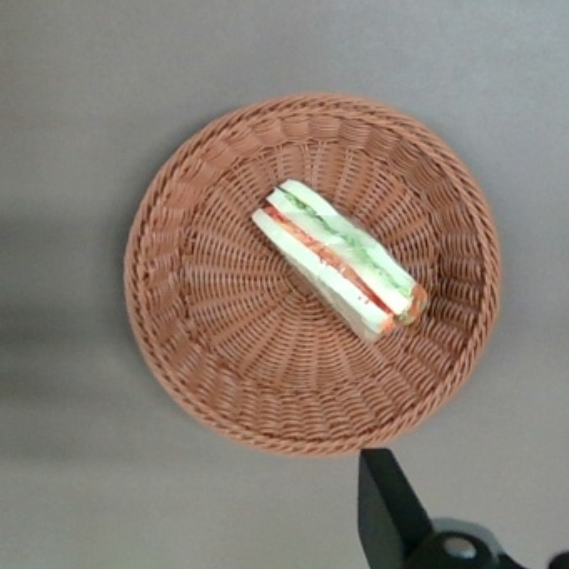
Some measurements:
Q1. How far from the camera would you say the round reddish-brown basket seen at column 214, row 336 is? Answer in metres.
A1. About 0.563 m.

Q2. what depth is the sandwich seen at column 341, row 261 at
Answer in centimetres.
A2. About 49.5 cm.

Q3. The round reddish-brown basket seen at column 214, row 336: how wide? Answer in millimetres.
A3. About 293 mm.

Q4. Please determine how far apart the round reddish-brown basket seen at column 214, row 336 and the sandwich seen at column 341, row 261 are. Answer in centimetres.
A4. About 13.9 cm.

